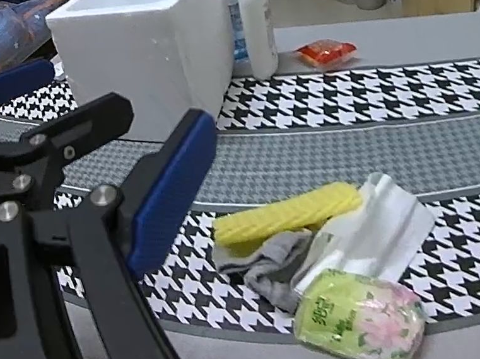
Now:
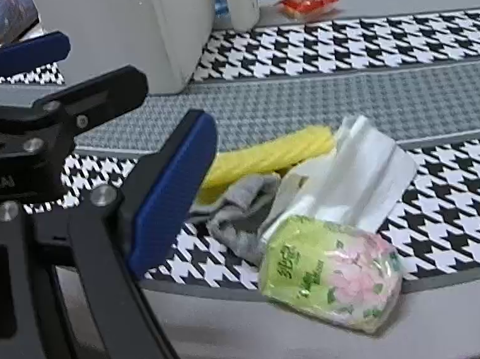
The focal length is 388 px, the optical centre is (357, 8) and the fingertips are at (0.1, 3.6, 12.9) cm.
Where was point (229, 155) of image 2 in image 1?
[260, 211]
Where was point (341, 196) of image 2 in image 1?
[367, 249]
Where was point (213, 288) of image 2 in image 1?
[248, 333]
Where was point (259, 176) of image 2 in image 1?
[292, 233]
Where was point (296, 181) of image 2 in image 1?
[326, 238]
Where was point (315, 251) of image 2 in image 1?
[348, 302]
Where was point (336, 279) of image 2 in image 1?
[367, 326]
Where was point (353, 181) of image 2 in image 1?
[378, 235]
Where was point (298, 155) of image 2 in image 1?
[328, 212]
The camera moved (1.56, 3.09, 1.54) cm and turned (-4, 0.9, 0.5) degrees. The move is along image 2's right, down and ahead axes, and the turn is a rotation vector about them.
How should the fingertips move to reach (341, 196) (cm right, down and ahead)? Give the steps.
Same point in image 1: (367, 249)
Lens distortion: too large to triangulate
Depth by eye: about 23.3 cm
Right of the camera: about -1.1 cm
Down from the camera: about 12.3 cm
From the fingertips = (right, down, depth) - fingertips = (-1.1, 12.3, 23.3) - (0.1, 3.6, 12.9) = (-1.2, 8.7, 10.4) cm
Between the fingers? no
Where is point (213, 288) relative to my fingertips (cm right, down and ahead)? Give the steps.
Same point in image 1: (248, 333)
Lens distortion: too large to triangulate
Depth by eye: about 18.0 cm
Right of the camera: about -8.9 cm
Down from the camera: about 17.3 cm
From the fingertips = (right, down, depth) - fingertips = (-8.9, 17.3, 18.0) - (0.1, 3.6, 12.9) = (-9.0, 13.7, 5.1) cm
Between the fingers? no
